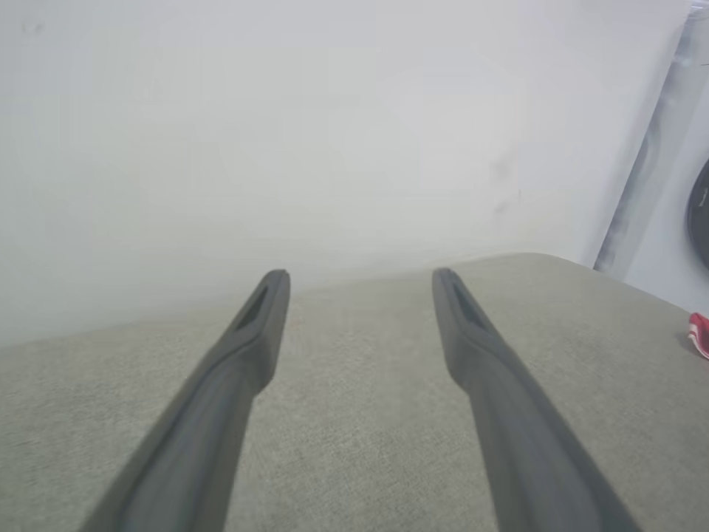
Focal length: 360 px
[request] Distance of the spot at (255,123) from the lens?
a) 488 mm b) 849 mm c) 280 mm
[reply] a) 488 mm
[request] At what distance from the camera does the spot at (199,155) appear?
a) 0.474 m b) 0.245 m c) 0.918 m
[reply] a) 0.474 m
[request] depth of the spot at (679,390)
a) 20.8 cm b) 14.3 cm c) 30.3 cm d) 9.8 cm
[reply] c) 30.3 cm
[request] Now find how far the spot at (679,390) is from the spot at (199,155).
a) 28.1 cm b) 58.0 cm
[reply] b) 58.0 cm
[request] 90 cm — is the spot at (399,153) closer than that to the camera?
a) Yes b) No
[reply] a) Yes
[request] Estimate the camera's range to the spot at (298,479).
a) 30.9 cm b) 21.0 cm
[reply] b) 21.0 cm
